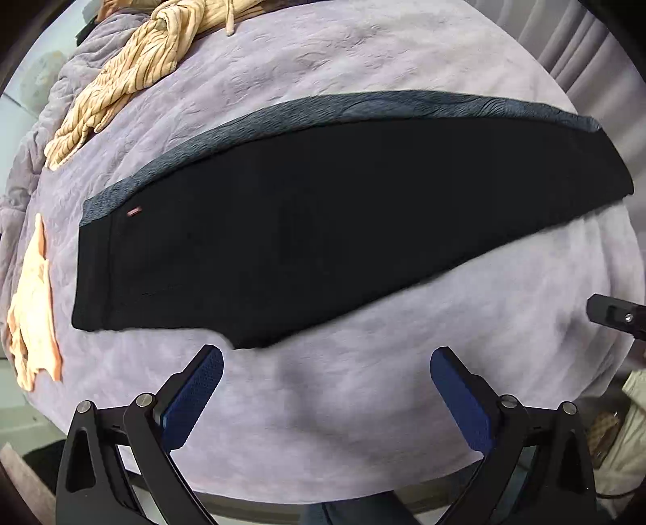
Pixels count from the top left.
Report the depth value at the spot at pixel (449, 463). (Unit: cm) 12.0cm
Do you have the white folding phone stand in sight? no
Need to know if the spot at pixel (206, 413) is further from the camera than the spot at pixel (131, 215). no
